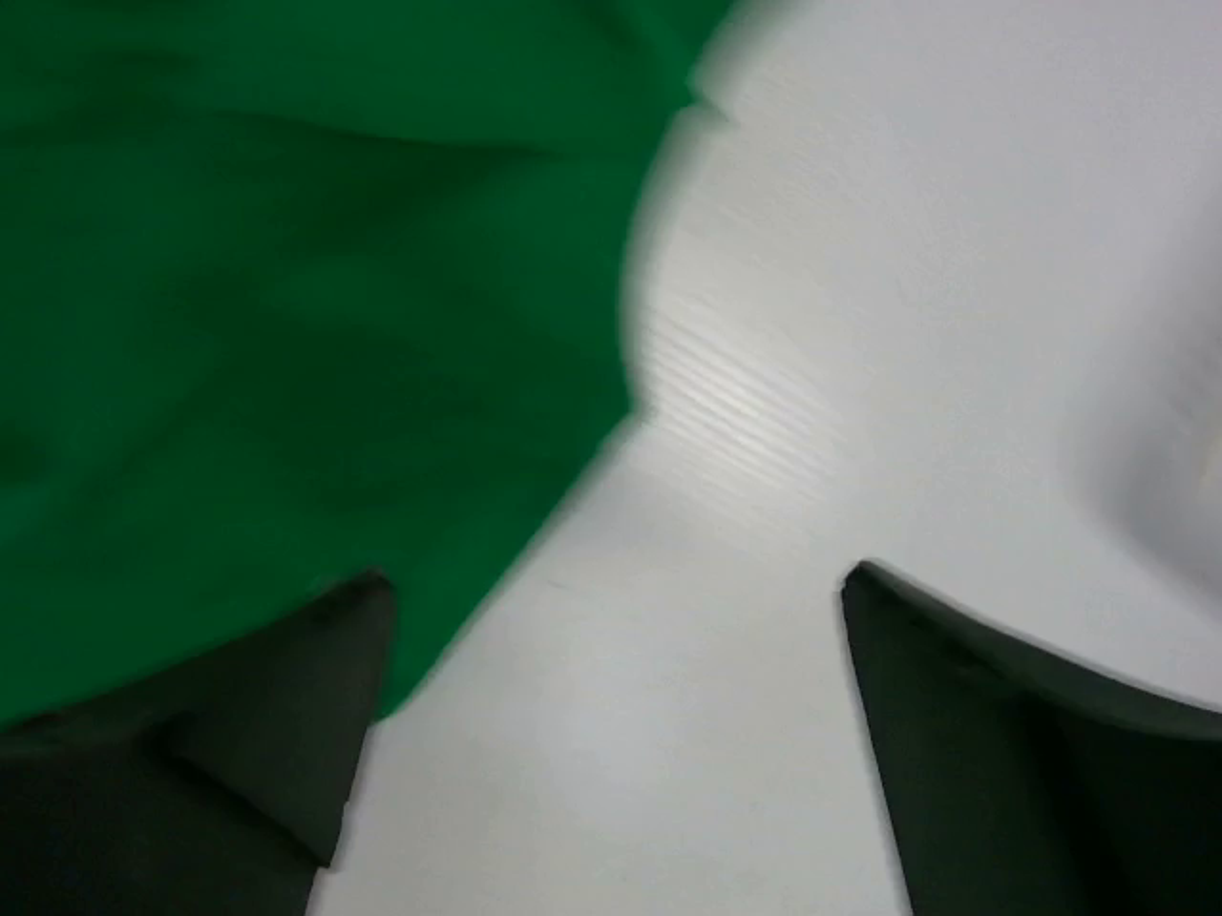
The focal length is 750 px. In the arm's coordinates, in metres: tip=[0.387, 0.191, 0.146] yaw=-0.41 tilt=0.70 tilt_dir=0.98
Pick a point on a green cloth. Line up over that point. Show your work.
Green cloth: at (312, 233)
Going straight down, the gripper lands at: (554, 464)
Gap right in the image ~ -0.083 m
Gap up in the image ~ 0.085 m
Image right, in the arm's axes = (cos(yaw), sin(yaw)) = (cos(-0.41), sin(-0.41)) = (0.917, -0.399)
Image up, in the arm's axes = (-sin(yaw), cos(yaw)) = (0.399, 0.917)
Move = gap right * image right + gap up * image up = -0.083 * (0.917, -0.399) + 0.085 * (0.399, 0.917) = (-0.042, 0.111) m
Goal = tip + move = (0.387, 0.191) + (-0.042, 0.111) = (0.345, 0.302) m
Length of the move = sqrt((-0.042)**2 + 0.111**2) = 0.119 m
Lined up before the move (within 0.02 m)? 0.119 >= 0.02, so no
